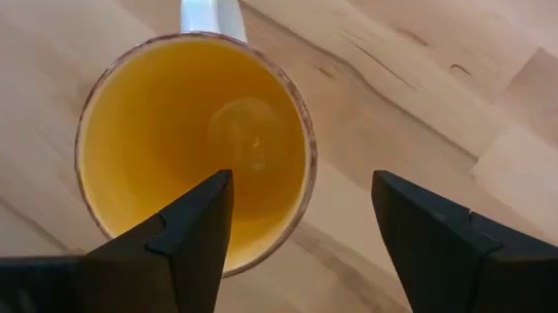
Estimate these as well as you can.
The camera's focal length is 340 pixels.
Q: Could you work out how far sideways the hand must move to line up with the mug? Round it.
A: Estimate: 5 centimeters left.
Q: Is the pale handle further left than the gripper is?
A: yes
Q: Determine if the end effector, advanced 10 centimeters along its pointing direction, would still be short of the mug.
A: no
